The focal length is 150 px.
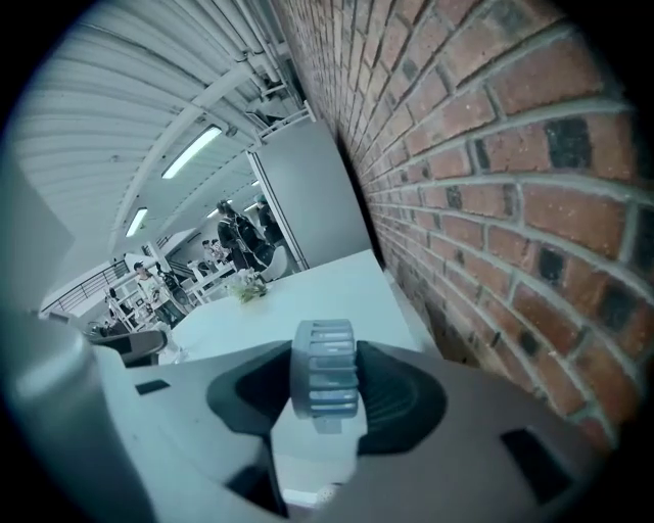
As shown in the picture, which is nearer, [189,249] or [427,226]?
[427,226]

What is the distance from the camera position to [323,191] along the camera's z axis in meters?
0.942

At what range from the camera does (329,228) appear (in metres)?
1.033

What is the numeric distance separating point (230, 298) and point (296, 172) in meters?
0.865

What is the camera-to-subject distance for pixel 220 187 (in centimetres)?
348.4

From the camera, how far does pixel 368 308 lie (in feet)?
1.069

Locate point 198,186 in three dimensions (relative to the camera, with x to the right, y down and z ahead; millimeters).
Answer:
(-3296, -1949, 2988)

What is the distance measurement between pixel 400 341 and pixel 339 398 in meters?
0.189

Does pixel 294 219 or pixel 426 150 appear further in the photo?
pixel 294 219

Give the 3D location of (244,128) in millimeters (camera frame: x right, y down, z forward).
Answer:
(-1510, -2432, 2041)

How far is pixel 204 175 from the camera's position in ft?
8.987

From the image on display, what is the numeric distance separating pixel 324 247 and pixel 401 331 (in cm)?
89.0

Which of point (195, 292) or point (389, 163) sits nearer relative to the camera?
point (389, 163)

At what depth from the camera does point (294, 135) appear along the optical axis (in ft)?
2.641

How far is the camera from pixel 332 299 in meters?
0.411

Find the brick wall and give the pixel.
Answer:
[511,154]

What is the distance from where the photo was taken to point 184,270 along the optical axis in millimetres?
4024

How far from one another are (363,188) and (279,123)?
3.851 ft

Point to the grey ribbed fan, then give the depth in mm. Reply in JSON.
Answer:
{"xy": [324, 383], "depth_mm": 78}
